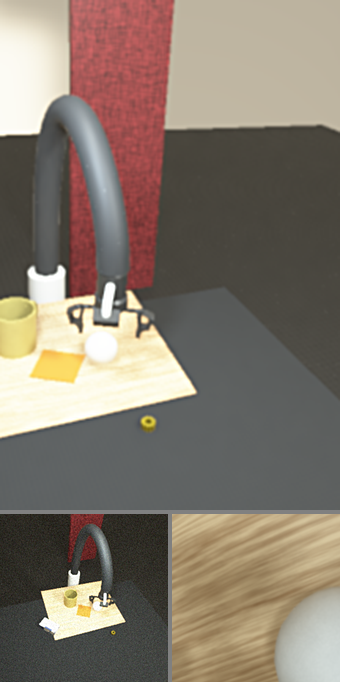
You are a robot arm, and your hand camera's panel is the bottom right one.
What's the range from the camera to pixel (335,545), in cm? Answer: 15.4 cm.
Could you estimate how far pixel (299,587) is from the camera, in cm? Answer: 16.6 cm.
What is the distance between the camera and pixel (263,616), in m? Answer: 0.177 m.
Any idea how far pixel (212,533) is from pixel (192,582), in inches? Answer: 1.2 in.
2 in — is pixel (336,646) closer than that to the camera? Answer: No.
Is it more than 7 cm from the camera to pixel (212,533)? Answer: Yes.
